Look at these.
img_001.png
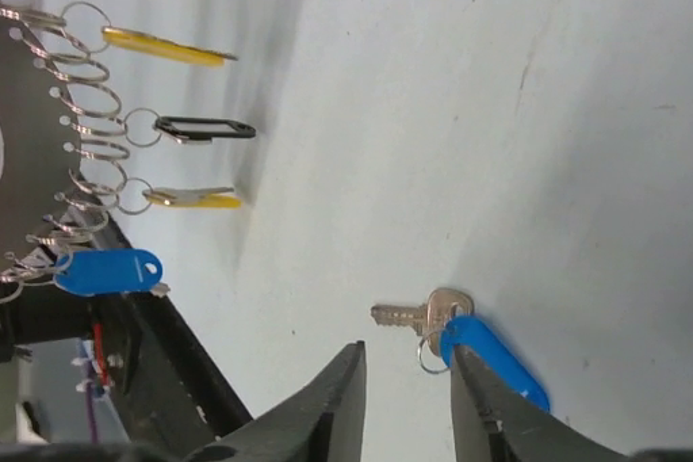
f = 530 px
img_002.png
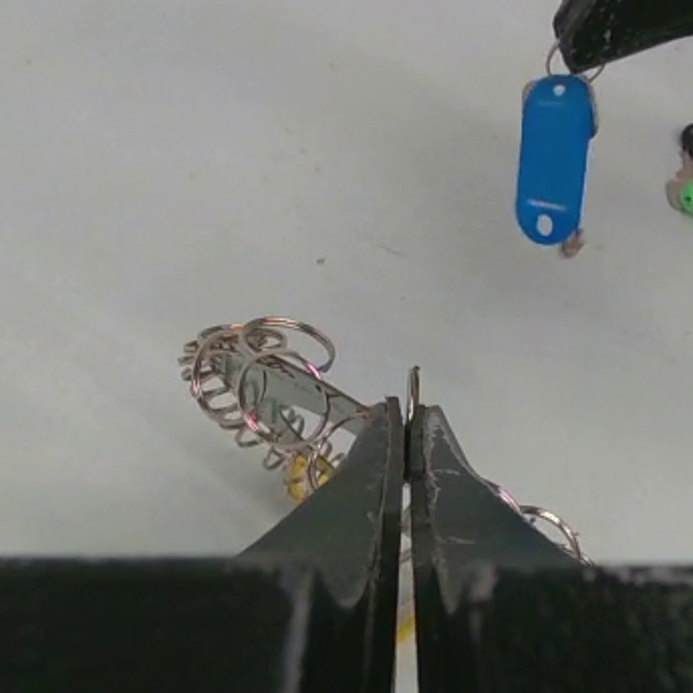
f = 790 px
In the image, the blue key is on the right.
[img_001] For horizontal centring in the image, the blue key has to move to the right.
